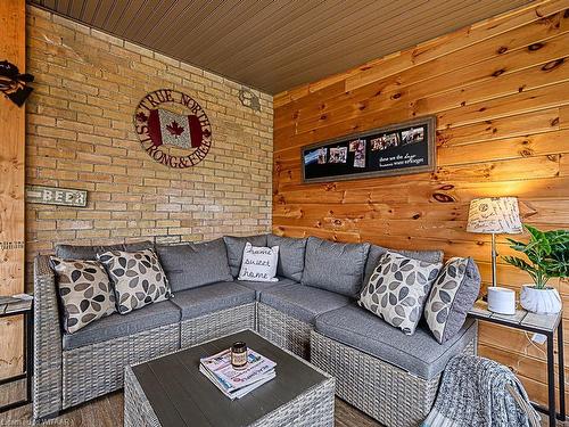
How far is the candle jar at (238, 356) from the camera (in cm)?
141.5
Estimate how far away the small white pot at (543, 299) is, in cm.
169.0
